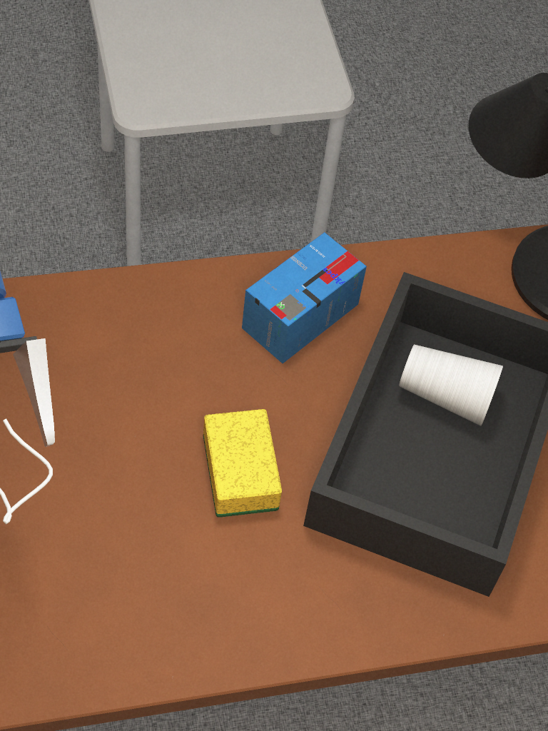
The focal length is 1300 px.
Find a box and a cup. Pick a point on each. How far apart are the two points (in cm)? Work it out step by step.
Box: pixel (302, 297), depth ≈ 140.9 cm
Cup: pixel (452, 381), depth ≈ 137.4 cm
Offset across the image ≈ 18.2 cm
Depth offset = 140.9 - 137.4 = 3.5 cm
Distance = sqrt(offset across the image^2 + depth offset^2) = sqrt(18.2^2 + 3.5^2) = 18.5 cm
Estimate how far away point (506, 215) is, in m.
2.836
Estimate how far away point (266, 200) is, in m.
2.806
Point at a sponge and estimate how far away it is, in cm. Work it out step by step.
Position in the image: (241, 462)
Edges: (234, 412), (250, 513)
Apparent span = sqrt((250 - 234)^2 + (513 - 412)^2) = 102 px
Physical span ≈ 10.8 cm
Distance = focal length * physical span / apparent span = 1300 * 10.8 / 102 = 137.6 cm
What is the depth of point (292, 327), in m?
1.397
